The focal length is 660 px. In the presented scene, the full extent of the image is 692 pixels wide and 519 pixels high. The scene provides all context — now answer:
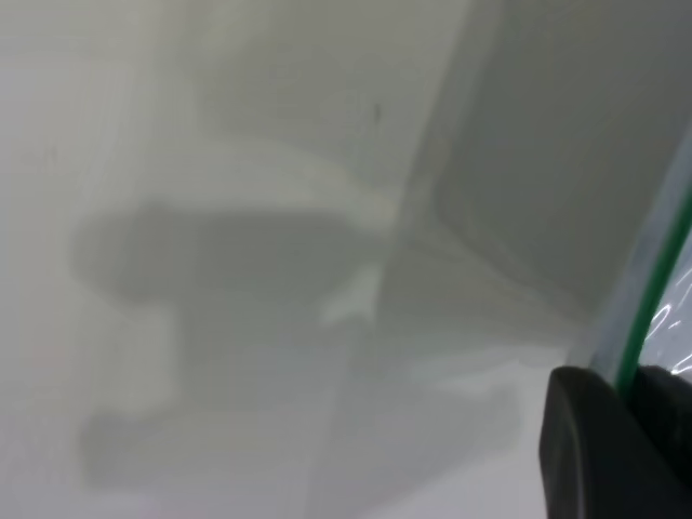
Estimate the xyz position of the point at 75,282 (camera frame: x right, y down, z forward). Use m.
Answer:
(-0.092, 0.005, 0.220)

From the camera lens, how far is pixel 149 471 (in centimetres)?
22.7

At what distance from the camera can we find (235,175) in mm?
224

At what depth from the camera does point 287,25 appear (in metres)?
0.222

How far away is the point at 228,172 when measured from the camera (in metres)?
0.224

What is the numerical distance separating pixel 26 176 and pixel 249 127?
2.87 inches

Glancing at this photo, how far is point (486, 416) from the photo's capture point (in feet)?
0.815

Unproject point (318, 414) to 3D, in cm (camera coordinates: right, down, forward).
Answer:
(-1.3, 5.3, 23.7)

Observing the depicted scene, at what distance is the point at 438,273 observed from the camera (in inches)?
9.45

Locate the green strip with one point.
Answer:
(655, 291)

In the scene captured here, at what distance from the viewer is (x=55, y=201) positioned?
0.217 metres

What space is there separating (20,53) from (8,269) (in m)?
0.069

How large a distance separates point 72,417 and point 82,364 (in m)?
0.018

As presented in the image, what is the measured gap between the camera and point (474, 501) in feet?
0.829

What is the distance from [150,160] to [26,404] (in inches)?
3.56
